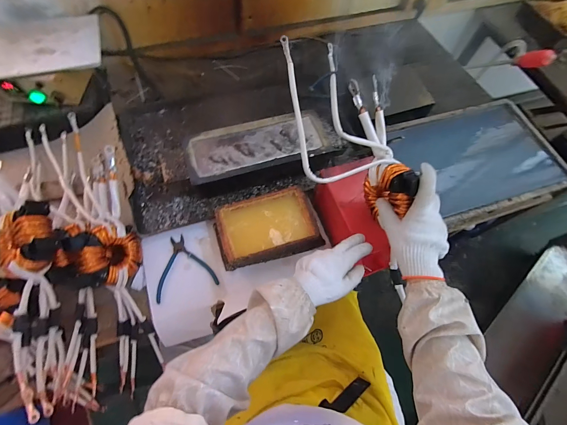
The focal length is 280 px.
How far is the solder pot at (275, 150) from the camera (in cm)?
70.0
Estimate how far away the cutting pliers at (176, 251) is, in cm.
60.7
